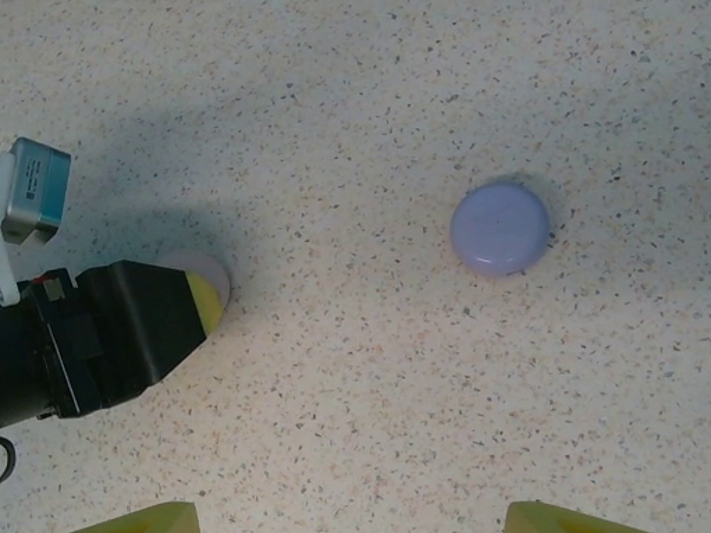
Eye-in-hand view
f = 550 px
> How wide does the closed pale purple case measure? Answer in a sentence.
It's about 1.9 inches across.
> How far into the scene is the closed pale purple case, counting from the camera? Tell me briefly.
Around 10.7 inches.
